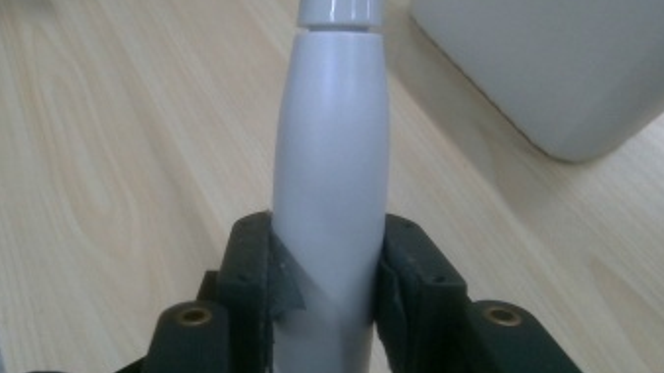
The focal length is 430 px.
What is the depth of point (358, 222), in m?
0.085
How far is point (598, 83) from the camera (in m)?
0.178
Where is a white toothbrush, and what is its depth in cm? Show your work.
Position in the image: (329, 189)
Endpoints: (274, 215), (384, 220)
Apparent span = √((384 - 274)² + (220 - 215)²) = 110 px
Physical span ≈ 2.3 cm
Depth = focal length · physical span / apparent span = 430 · 2.3 / 110 = 9.0 cm
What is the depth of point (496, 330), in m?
0.065
